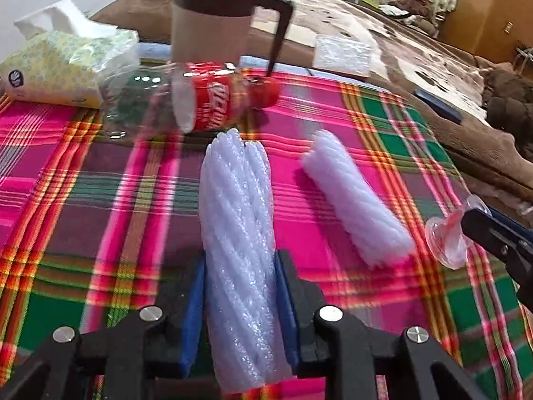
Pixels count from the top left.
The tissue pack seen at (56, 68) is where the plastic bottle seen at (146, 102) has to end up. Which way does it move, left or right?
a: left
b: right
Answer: a
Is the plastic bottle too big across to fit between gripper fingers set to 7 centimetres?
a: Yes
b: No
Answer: b
